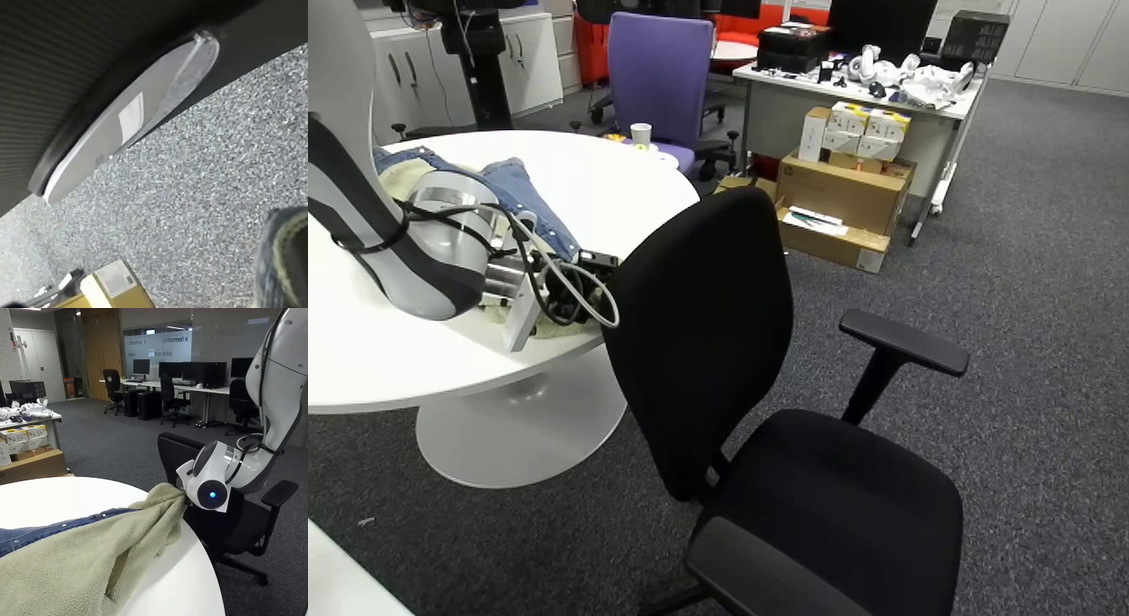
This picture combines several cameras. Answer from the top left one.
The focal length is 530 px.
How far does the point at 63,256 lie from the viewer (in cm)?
242.4

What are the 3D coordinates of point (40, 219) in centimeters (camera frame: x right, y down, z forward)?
(-53.7, 31.5, 249.7)

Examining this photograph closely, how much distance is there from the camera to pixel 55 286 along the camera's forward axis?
2573 millimetres

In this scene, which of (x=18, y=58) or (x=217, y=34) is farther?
(x=217, y=34)

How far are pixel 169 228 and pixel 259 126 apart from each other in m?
0.53

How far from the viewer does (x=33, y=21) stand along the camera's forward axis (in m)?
0.15

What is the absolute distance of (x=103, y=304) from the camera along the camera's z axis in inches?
73.87

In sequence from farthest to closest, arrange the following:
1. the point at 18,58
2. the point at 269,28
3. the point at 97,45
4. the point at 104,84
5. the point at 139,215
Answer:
the point at 139,215, the point at 269,28, the point at 104,84, the point at 97,45, the point at 18,58

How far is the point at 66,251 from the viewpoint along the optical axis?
2369mm

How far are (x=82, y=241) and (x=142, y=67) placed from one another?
2.03m

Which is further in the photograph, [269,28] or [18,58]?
[269,28]

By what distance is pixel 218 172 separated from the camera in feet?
4.68

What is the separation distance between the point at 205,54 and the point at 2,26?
0.454 feet

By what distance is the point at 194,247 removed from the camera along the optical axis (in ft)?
5.28

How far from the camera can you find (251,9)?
0.26 meters

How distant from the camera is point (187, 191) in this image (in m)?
1.55

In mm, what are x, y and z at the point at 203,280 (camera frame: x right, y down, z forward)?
(136, 369, 1635)

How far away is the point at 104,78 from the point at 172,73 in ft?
0.14

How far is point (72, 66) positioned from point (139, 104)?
0.198ft

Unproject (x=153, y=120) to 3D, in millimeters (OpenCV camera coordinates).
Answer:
(-1, -19, 311)

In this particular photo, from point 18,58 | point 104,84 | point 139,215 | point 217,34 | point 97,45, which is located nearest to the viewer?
point 18,58

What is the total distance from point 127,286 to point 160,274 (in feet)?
0.59
